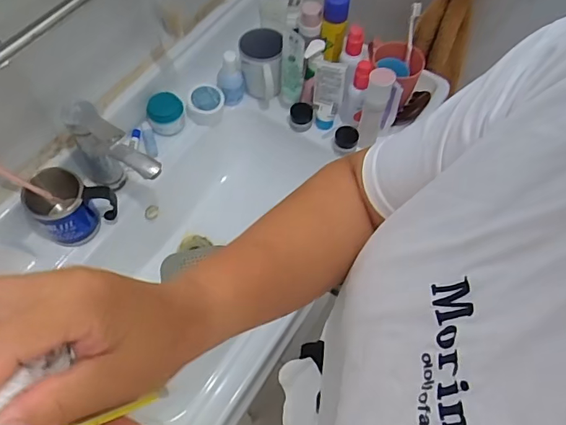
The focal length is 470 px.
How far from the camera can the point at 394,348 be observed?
11.02 inches

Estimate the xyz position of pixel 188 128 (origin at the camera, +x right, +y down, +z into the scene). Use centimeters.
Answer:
(-17.5, -15.5, 87.2)

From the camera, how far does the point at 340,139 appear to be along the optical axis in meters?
0.840

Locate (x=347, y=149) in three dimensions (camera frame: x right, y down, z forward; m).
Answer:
(0.113, -0.110, 0.827)

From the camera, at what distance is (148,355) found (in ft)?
0.776

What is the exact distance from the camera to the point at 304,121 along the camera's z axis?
34.00 inches

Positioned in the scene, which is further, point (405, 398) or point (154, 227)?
point (154, 227)

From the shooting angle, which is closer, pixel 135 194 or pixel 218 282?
pixel 218 282

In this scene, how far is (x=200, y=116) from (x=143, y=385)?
70.2 cm

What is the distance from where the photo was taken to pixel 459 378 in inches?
9.17

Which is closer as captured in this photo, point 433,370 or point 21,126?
point 433,370

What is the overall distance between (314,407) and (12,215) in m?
0.542

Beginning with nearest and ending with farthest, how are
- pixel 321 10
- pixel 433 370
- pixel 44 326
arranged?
pixel 44 326, pixel 433 370, pixel 321 10

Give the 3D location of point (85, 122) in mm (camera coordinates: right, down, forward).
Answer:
(-269, -122, 641)

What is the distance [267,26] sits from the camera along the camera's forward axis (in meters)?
0.855

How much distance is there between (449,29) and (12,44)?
28.97 inches

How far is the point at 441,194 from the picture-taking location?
297mm

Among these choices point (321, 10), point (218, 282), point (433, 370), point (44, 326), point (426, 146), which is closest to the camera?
point (44, 326)

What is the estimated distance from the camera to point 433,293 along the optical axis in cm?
26.5

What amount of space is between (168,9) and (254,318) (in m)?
0.564

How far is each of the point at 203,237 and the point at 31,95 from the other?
0.380 metres

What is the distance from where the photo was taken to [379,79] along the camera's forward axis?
2.346 feet

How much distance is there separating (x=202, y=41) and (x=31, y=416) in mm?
800
